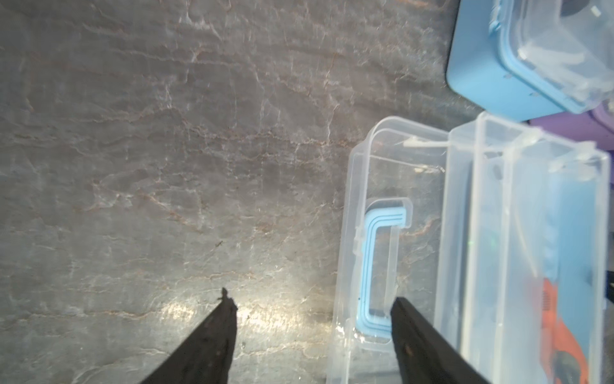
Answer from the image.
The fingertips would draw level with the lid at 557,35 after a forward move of 17.0 centimeters.
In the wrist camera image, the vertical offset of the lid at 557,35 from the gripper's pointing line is 11.7 centimeters up.
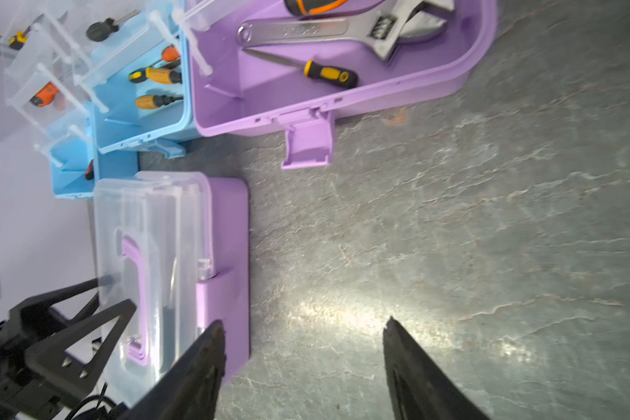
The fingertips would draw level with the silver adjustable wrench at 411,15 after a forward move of 19.2 centimeters.
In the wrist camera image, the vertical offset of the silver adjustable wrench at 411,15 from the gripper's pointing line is 12.8 centimeters up.
